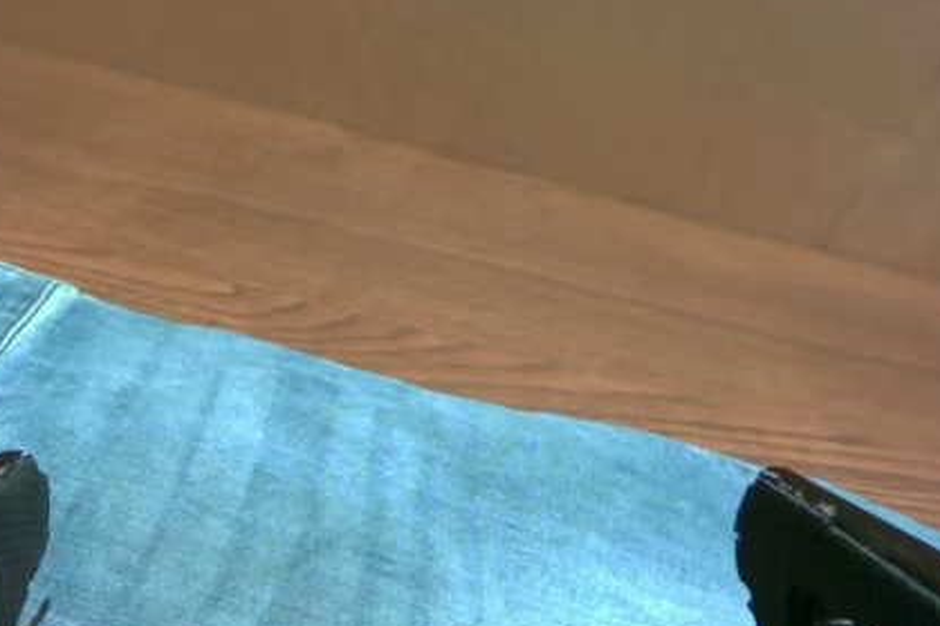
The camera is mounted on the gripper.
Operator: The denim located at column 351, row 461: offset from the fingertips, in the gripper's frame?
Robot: Left 0.7 in, then down 4.9 in, then forward 5.5 in
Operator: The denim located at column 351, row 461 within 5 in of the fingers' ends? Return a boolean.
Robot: False
